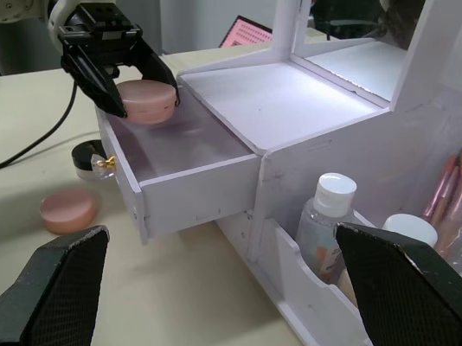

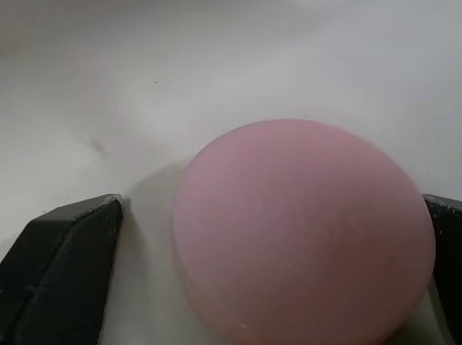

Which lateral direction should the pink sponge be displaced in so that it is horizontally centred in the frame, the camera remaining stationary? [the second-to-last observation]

Right.

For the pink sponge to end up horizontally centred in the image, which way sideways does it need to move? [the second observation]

Left.

